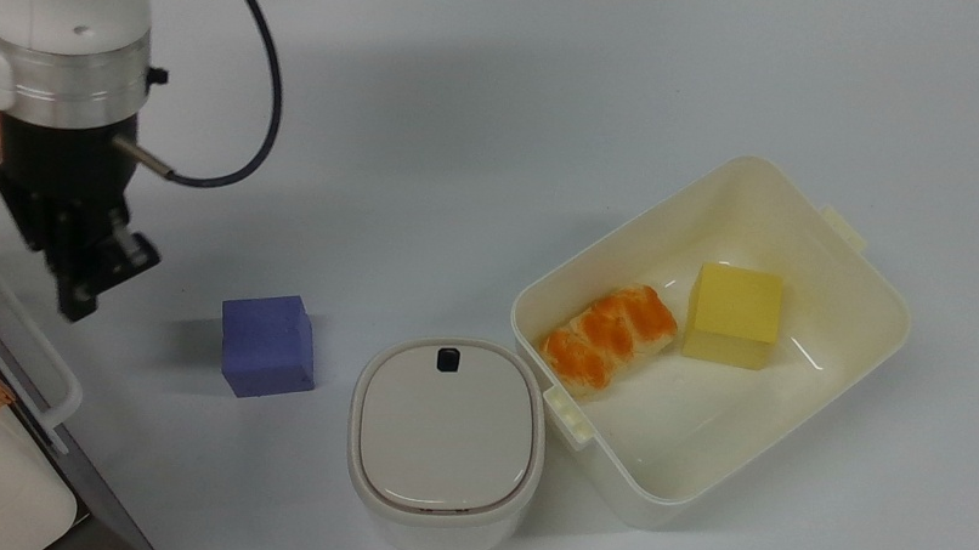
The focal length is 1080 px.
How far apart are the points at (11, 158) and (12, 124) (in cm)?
2.4
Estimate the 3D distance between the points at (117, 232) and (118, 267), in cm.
2.1
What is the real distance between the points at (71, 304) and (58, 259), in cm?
4.7
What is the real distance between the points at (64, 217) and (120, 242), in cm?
3.5
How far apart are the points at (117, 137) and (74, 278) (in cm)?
12.0
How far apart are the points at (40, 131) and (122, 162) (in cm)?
4.7
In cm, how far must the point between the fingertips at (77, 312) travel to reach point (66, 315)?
1.4
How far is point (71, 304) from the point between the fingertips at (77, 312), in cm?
2.2
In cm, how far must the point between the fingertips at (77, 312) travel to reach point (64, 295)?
2.8
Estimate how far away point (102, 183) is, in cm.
61.9
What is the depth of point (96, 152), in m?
0.600
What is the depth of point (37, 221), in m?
0.666
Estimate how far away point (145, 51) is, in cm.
58.0
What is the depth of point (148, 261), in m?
0.655
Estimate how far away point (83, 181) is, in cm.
61.0
